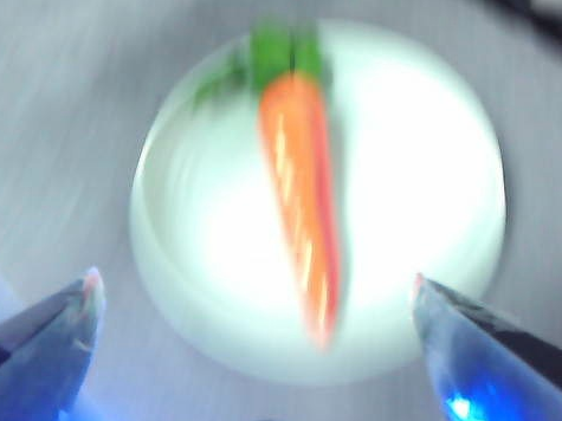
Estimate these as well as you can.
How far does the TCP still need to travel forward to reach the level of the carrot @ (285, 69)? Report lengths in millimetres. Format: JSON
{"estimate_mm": 186}
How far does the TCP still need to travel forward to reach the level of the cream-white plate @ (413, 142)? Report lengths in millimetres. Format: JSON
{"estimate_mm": 181}
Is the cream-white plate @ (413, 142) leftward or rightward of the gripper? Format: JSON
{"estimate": "right"}
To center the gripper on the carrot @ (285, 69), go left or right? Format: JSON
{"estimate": "right"}
